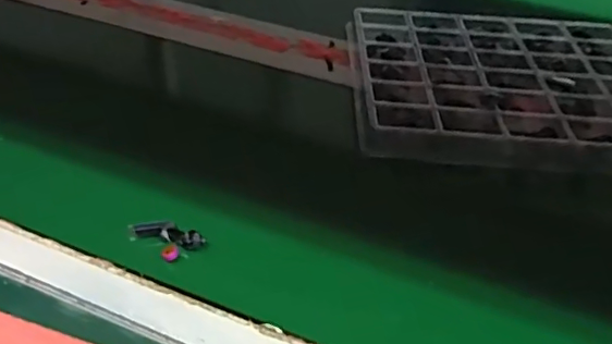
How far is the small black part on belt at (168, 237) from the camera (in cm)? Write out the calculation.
Endpoints: (130, 226), (206, 244)
True size ≈ 6.1 cm
Apparent size = √((206 − 130)² + (244 − 226)²) = 78 px
Focal length ≈ 610 px
Depth = focal length × true size / apparent size = 610 × 6.1 / 78 = 47.7 cm
